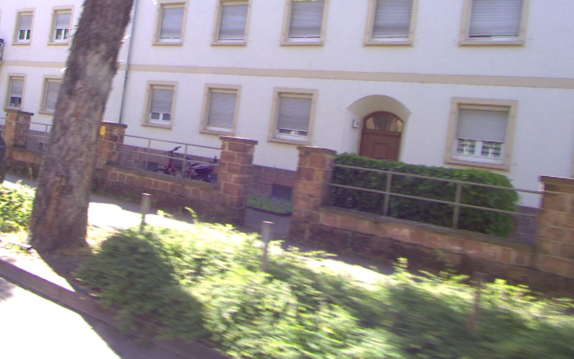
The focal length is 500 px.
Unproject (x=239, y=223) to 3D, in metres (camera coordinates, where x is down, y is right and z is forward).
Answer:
(0.82, -0.93, 9.55)

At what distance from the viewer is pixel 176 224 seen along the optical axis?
8713mm

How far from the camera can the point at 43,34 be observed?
2109 centimetres

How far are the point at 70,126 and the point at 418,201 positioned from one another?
226 inches

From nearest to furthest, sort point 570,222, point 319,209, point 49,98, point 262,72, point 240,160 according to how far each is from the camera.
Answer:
point 570,222 → point 319,209 → point 240,160 → point 262,72 → point 49,98

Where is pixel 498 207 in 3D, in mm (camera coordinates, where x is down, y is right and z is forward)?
(411, 3309, 8500)

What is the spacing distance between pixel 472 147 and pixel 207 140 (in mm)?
8214

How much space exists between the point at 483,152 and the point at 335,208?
21.4ft

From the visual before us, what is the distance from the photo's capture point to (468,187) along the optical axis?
27.0ft

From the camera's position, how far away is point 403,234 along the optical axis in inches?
321

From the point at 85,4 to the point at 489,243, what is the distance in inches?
247

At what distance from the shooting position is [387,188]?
883 cm

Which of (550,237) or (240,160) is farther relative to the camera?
(240,160)

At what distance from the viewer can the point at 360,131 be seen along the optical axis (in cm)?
1536

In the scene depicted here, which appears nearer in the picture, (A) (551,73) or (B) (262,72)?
(A) (551,73)

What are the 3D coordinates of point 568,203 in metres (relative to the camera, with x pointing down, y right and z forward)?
(0.29, 3.72, 7.30)

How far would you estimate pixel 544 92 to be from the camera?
12.9 meters

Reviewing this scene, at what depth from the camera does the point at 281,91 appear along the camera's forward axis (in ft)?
52.0

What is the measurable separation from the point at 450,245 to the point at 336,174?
230 cm

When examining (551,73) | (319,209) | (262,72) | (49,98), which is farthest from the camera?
(49,98)

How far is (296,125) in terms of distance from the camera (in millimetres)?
15805

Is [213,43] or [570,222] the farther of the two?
[213,43]

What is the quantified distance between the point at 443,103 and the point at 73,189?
35.3ft
